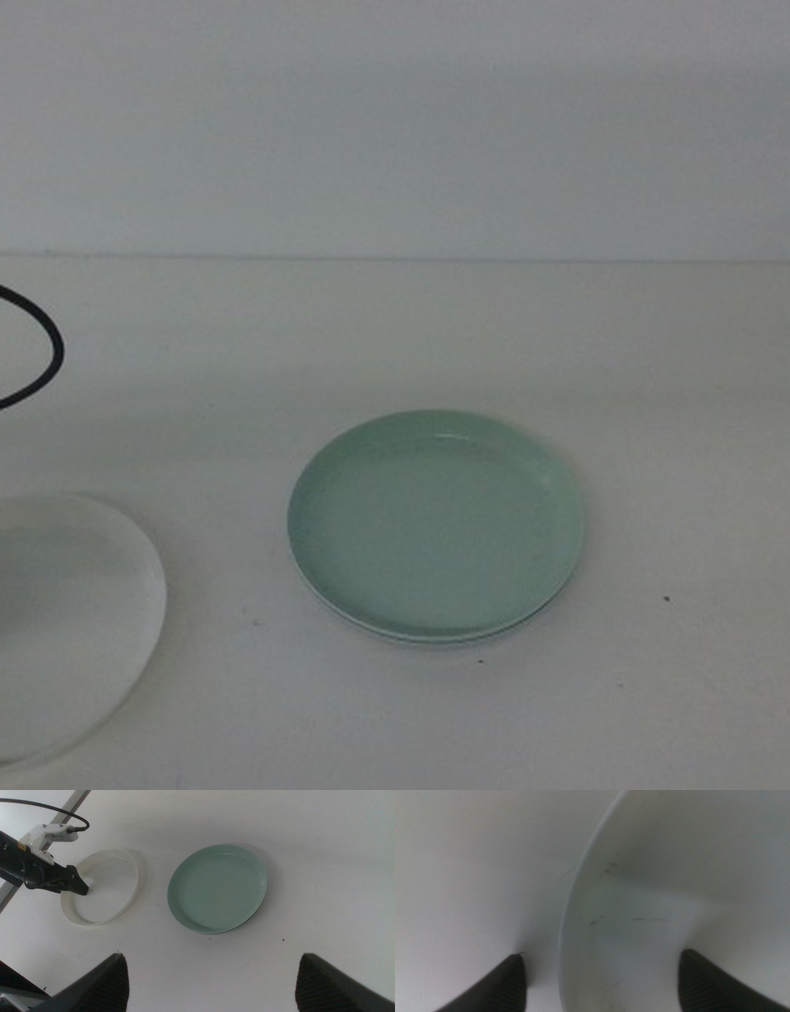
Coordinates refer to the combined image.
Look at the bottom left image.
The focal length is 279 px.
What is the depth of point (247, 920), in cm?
48.6
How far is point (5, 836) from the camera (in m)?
0.449
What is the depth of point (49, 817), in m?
0.778
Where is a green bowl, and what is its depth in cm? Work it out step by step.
Location: (218, 887)
Opposite edges: (170, 908), (264, 870)
Size in pixels = sqrt((264 - 170)^2 + (908 - 870)^2) = 101 px
Actual size: about 18.6 cm
Distance = focal length * actual size / size in pixels = 279 * 18.6 / 101 = 51.4 cm
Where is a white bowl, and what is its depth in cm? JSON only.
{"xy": [102, 888], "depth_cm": 61.6}
